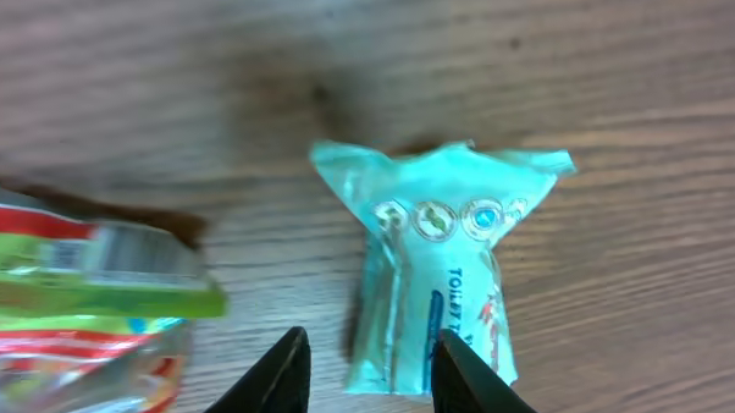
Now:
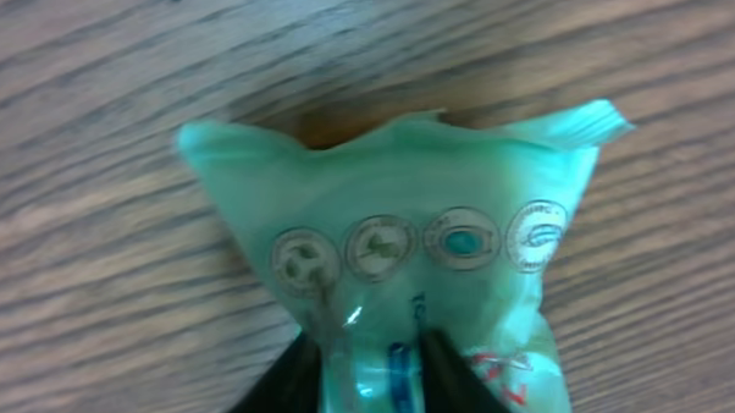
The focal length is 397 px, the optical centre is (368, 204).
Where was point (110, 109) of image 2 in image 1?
[446, 98]
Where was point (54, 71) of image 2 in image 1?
[425, 69]
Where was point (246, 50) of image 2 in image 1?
[529, 84]
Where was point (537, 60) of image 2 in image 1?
[662, 125]
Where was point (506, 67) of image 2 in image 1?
[646, 126]
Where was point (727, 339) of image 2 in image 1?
[696, 298]
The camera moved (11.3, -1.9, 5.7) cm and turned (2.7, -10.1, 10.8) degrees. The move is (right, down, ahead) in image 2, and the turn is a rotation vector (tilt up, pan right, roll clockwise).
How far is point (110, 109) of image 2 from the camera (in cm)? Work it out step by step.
Same point in image 1: (446, 98)
Lens distortion: small
Without the rotation = (446, 98) rotated by (-2.7, 10.1, -10.8) degrees = (499, 93)
Shift in x = 499 − 110 = 389 px
Pixels from centre = 499 − 368 = 131 px
Depth = (focal length × move right − pixels from centre × move ahead) / shift = (397 × 11.3 − 131 × 5.7) / 389 = (4486.1 − 746.7) / 389 = 3739.4 / 389 = 9.6 cm
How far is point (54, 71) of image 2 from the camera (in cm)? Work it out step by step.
Same point in image 1: (425, 69)
Lens distortion: small
Without the rotation = (425, 69) rotated by (-2.7, 10.1, -10.8) degrees = (471, 70)
Shift in x = 471 − 54 = 417 px
Pixels from centre = 471 − 368 = 103 px
Depth = (focal length × move right − pixels from centre × move ahead) / shift = (397 × 11.3 − 103 × 5.7) / 417 = (4486.1 − 587.1) / 417 = 3899 / 417 = 9.4 cm
